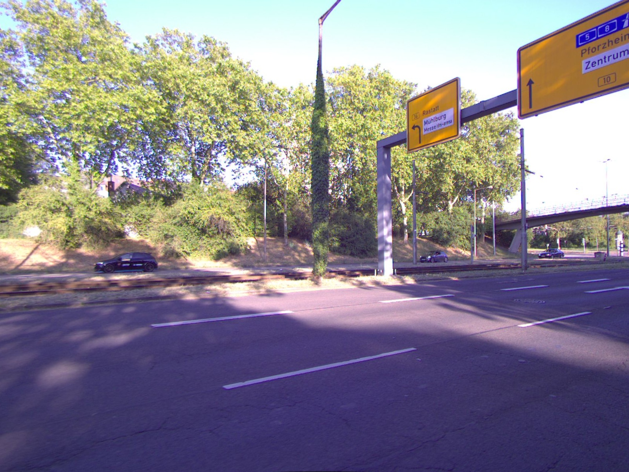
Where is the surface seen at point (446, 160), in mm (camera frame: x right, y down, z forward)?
(17655, -9666, 51252)

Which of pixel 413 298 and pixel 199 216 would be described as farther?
pixel 199 216

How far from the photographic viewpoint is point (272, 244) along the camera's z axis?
43622mm

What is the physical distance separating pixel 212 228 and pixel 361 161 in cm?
2081

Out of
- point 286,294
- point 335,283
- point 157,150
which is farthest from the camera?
point 157,150

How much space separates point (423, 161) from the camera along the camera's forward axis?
49454 mm

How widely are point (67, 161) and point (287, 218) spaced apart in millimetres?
21368

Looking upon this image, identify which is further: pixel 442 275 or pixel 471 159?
pixel 471 159

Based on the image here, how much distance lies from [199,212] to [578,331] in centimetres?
3152

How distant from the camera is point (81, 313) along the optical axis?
865 centimetres

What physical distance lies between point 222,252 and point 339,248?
14.6m

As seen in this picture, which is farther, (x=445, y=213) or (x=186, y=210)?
(x=445, y=213)

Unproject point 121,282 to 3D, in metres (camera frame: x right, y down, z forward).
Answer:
(-7.84, 1.83, 15.90)

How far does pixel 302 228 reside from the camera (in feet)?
155

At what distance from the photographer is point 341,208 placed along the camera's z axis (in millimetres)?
50615

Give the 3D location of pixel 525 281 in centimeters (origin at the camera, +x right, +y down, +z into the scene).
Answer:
(863, 180, 1565)

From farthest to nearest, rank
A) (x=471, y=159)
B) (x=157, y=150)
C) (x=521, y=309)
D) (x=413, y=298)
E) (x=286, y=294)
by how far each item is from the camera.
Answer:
(x=471, y=159), (x=157, y=150), (x=286, y=294), (x=413, y=298), (x=521, y=309)

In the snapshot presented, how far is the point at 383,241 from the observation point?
16.7 meters

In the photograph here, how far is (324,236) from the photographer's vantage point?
1486 cm

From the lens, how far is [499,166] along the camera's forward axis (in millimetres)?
64207

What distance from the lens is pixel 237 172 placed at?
43961 mm

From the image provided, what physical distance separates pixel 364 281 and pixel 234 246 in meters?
25.8

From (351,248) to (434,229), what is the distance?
18499mm
